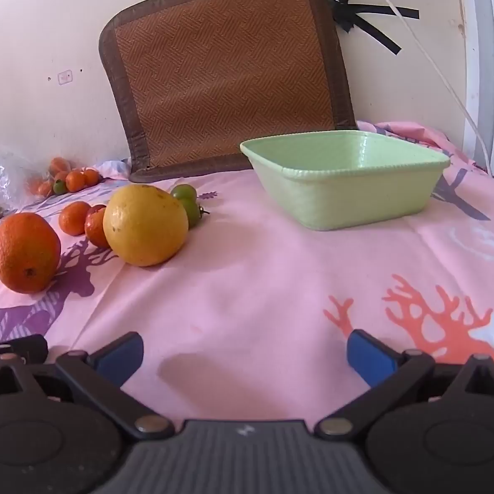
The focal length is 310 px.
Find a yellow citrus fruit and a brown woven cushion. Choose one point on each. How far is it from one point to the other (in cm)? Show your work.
Yellow citrus fruit: pixel (144, 219), depth ≈ 20.3 cm
Brown woven cushion: pixel (207, 72), depth ≈ 43.8 cm
Difference across the image ≈ 27.7 cm
Depth difference = 43.8 - 20.3 = 23.5 cm
Straight-line distance = √(difference across the image² + depth difference²) = √(27.7² + 23.5²) = 36.3 cm
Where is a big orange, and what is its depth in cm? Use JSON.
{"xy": [24, 244], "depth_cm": 19.3}
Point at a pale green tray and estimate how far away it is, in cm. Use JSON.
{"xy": [332, 180], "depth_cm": 20.3}
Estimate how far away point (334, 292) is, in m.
0.184
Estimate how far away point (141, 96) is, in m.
0.466
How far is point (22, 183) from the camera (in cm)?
45.5
